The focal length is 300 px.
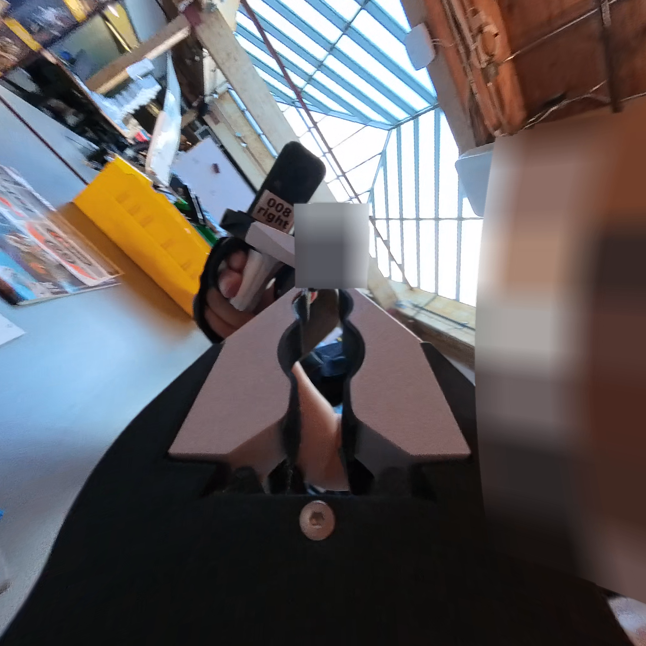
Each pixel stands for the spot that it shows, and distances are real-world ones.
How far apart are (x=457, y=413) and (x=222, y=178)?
164.21 inches

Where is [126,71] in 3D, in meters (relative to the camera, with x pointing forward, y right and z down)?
(4.481, -3.009, -3.869)

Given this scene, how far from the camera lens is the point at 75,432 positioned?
0.187 m

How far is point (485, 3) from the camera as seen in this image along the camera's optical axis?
6.709 ft

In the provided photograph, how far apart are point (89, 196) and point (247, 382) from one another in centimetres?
56.4

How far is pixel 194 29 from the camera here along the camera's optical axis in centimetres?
474.8

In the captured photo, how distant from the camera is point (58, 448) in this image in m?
0.171

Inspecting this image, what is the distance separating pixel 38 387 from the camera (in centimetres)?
18.7

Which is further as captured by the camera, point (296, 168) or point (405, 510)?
point (296, 168)

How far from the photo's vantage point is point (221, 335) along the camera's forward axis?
0.826 feet

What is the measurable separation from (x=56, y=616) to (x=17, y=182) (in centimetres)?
49.3

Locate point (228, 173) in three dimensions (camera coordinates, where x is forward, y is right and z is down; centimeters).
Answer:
(362.5, -115.5, -185.1)

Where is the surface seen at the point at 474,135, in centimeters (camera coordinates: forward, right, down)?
(233.7, 122.5, -151.5)

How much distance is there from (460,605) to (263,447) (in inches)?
1.70

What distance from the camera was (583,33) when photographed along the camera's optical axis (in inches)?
73.04

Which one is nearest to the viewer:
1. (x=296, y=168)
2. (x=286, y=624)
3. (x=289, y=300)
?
(x=286, y=624)

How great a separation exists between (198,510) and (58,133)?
1111 millimetres

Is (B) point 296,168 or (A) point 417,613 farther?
(B) point 296,168

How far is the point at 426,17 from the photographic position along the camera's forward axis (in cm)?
198.3

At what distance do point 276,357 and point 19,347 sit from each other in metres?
0.211

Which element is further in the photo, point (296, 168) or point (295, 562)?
point (296, 168)

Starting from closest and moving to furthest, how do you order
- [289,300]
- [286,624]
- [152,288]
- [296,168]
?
[286,624]
[289,300]
[296,168]
[152,288]

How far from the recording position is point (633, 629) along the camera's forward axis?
0.205 meters
